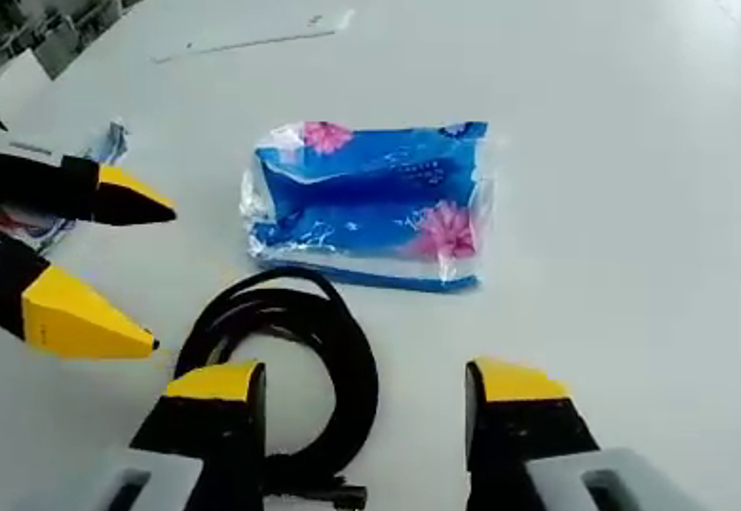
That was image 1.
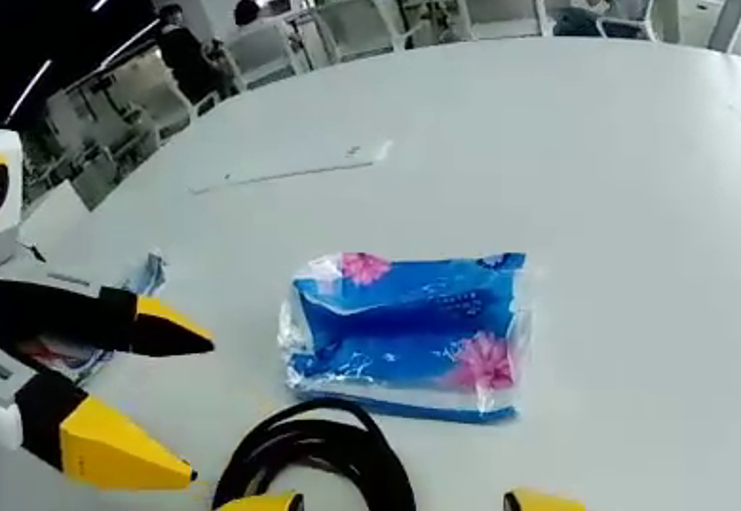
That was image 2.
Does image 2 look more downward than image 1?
no
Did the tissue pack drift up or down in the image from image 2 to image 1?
up
